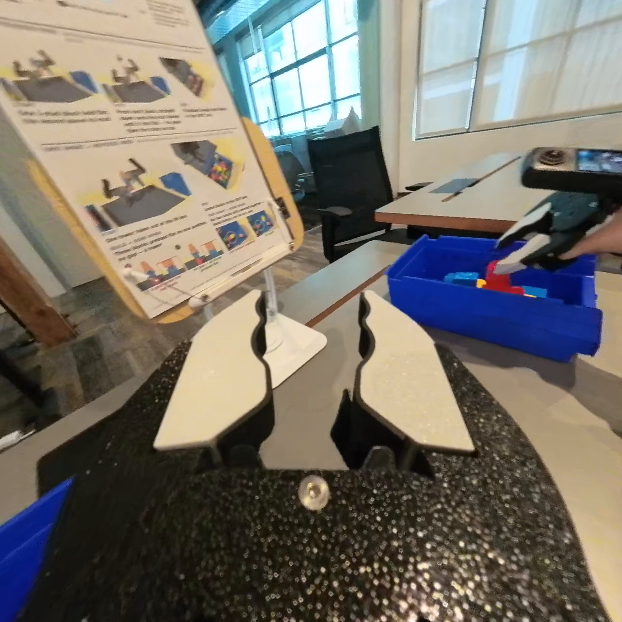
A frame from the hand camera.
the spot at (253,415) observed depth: 6.8 cm
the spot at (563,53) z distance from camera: 257.4 cm
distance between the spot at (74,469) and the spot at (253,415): 46.2 cm
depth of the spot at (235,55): 475.9 cm
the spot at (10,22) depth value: 24.6 cm
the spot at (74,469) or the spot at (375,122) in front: the spot at (74,469)
